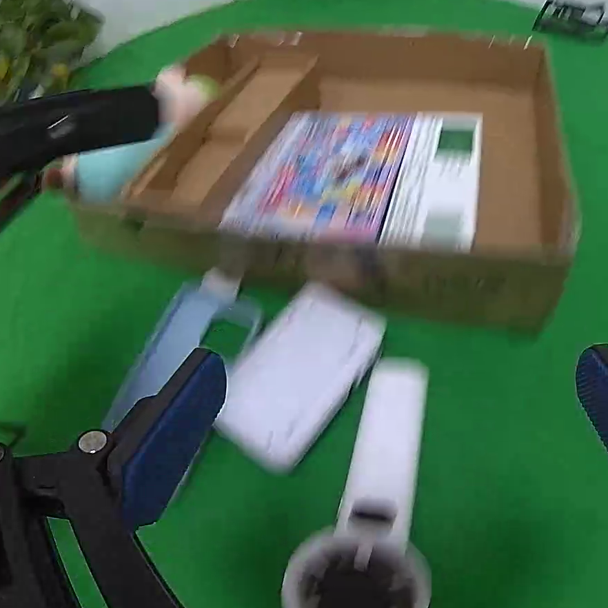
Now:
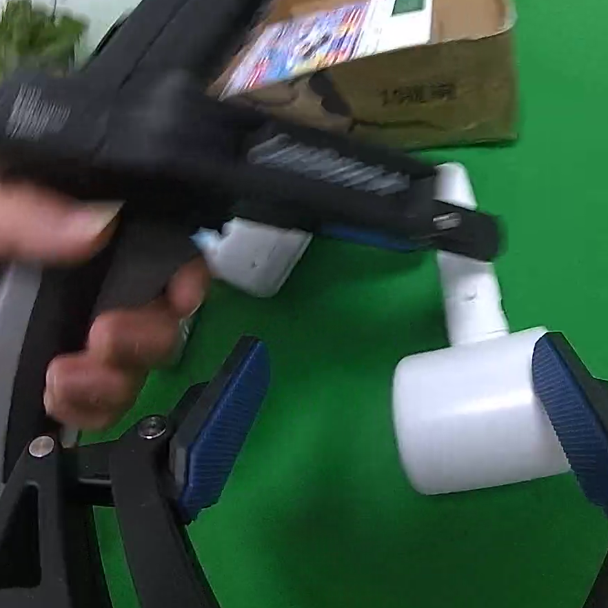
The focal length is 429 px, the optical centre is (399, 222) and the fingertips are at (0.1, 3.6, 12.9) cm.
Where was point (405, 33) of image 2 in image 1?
[448, 195]
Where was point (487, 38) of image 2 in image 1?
[549, 266]
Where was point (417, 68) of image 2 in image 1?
[468, 267]
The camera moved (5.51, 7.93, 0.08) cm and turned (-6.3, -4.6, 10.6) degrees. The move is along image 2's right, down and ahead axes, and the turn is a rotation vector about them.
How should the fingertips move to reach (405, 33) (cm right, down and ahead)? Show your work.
Match in image 1: (448, 195)
Lens distortion: too large to triangulate
Depth ≈ 31.4 cm
Right of the camera ≈ 0.5 cm
Down from the camera ≈ -14.9 cm
Offset = (right, down, depth) − fingertips = (0.5, -14.9, 31.4) − (0.1, 3.6, 12.9) = (0.4, -18.5, 18.5) cm
Is that point where the fingertips would close? no
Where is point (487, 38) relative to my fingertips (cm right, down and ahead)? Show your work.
Match in image 1: (549, 266)
Lens distortion: too large to triangulate
Depth ≈ 22.1 cm
Right of the camera ≈ 4.9 cm
Down from the camera ≈ -10.3 cm
Offset = (right, down, depth) − fingertips = (4.9, -10.3, 22.1) − (0.1, 3.6, 12.9) = (4.8, -13.9, 9.2) cm
Is that point where the fingertips would close? no
